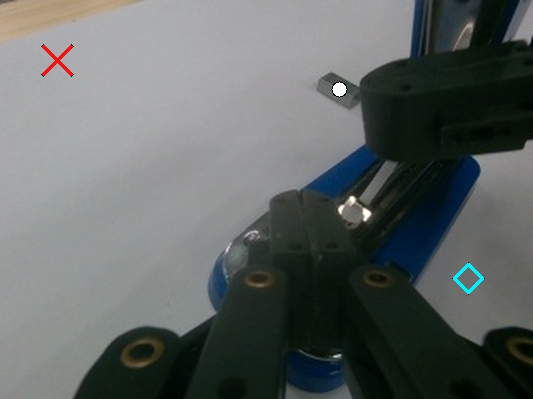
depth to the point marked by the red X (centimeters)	21
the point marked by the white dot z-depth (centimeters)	21
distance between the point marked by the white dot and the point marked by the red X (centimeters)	17
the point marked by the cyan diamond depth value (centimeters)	14
